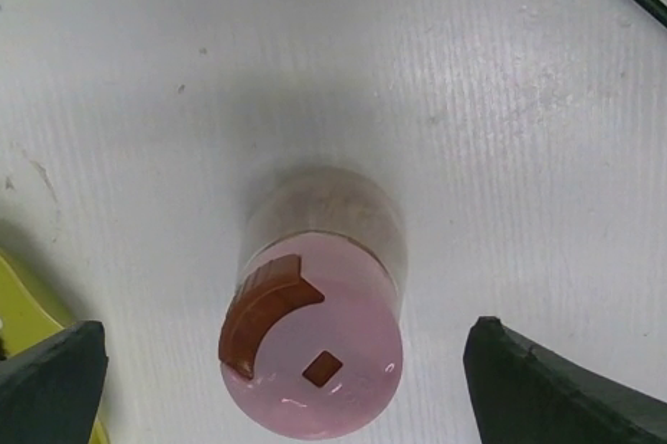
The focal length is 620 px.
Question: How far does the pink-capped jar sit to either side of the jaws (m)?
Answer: 0.006 m to the right

